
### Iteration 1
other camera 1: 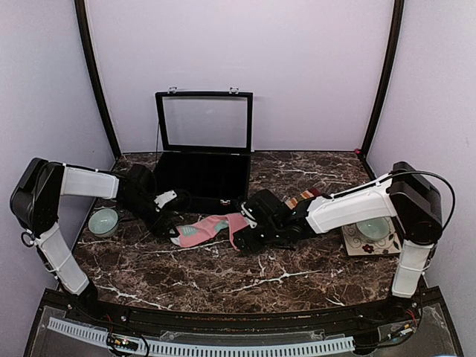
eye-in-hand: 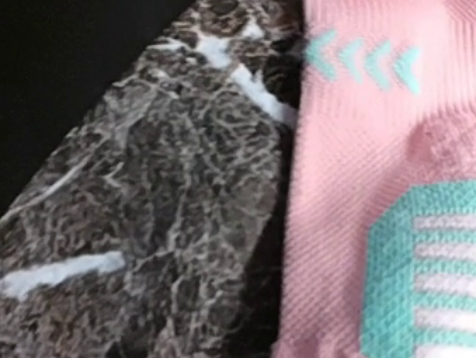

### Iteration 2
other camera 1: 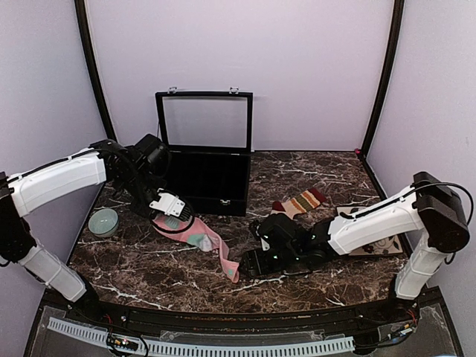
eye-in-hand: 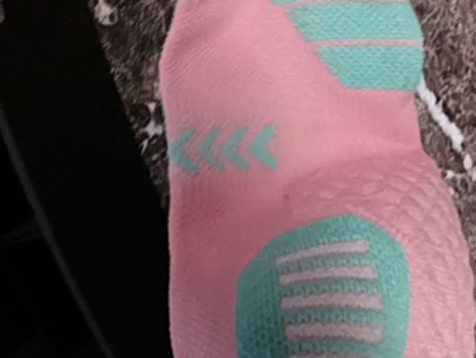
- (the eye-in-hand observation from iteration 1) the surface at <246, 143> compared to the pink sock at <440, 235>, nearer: The pink sock at <440, 235>.
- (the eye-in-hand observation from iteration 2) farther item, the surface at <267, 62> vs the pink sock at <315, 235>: The surface at <267, 62>.
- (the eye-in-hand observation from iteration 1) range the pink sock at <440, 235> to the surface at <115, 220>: 7.4 cm.
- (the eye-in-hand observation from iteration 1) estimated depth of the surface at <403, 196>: 10.1 cm.
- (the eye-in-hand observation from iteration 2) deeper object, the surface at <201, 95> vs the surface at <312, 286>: The surface at <201, 95>.
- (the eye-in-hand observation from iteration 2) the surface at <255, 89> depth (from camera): 13.3 cm.
